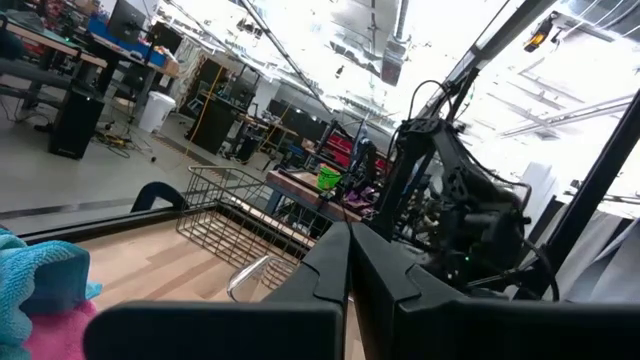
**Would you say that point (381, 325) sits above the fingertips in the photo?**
no

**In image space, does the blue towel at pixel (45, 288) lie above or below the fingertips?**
below

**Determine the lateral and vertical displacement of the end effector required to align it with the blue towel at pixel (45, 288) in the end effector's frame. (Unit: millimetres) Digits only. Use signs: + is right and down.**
[-234, 113]

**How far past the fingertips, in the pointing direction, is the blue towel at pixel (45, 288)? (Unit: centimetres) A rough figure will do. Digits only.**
12

